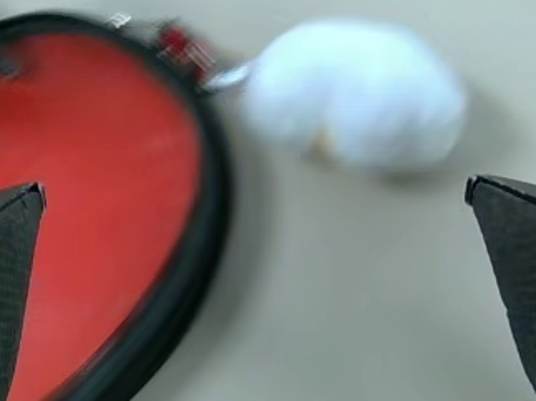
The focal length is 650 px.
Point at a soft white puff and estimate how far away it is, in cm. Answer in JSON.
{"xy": [350, 91], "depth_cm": 18.4}
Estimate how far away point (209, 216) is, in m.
0.19
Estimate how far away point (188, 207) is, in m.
0.19
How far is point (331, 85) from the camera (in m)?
0.19
